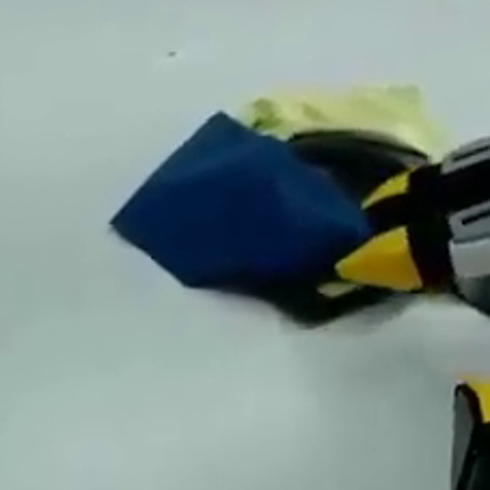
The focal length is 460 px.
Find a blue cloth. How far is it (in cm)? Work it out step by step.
Location: (236, 212)
Opposite edges: (195, 287), (295, 156)
Span in the image = √((295 - 195)² + (287 - 156)²) = 165 px
True span ≈ 10.6 cm
Distance = focal length · true span / span in the image = 460 · 10.6 / 165 = 29.6 cm
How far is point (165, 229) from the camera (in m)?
0.306
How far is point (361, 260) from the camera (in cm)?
23.2
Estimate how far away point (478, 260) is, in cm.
19.0
